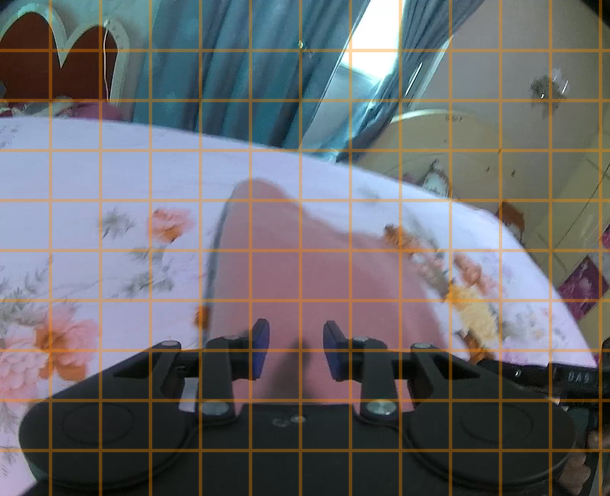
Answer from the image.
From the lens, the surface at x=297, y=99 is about 111.7 centimeters away.
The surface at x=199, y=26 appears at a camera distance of 81.5 centimeters.
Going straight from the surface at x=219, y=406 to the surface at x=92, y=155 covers 42.2 centimeters.
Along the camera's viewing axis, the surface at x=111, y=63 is 84.4 centimeters out.
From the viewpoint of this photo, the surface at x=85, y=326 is 16.3 centimeters away.
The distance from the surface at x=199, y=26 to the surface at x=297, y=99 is 56.0 centimeters.
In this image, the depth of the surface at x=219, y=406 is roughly 6.2 centimeters.
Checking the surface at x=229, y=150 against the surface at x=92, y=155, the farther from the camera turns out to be the surface at x=229, y=150.
